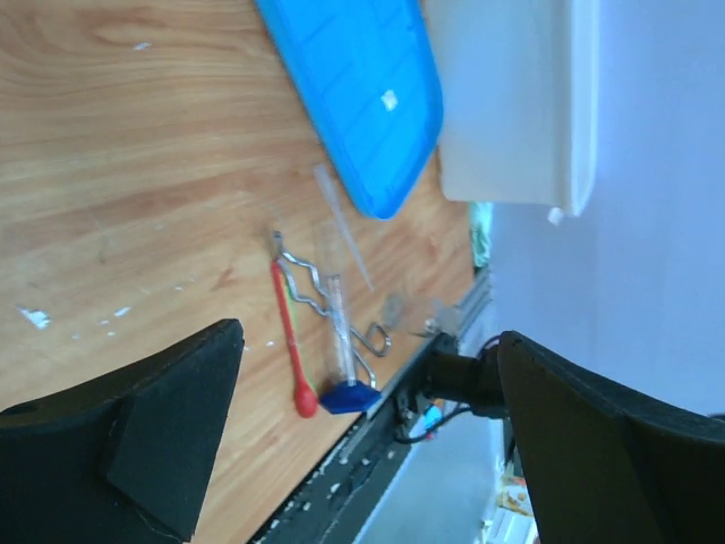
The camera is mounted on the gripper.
Which would the camera see as farther away: the spot at <247, 266> or the spot at <400, 354>? Answer: The spot at <400, 354>.
How far off is the spot at <306, 222> from whoever took this picture in metres? Answer: Approximately 0.382 metres.
Find the distance between the spot at <320, 119> and the camera. Report lengths in metres. Answer: Approximately 0.379 metres.
Which one is farther, camera-wise: the spot at <454, 51> or the spot at <545, 353>? Answer: The spot at <454, 51>.
Not the pixel distance, the real one: how far is the spot at <400, 354> from the spot at <545, 353> in metres? Answer: Approximately 0.444 metres.
distance camera the spot at <351, 51>
Report lengths in metres. Answer: Approximately 0.411 metres.
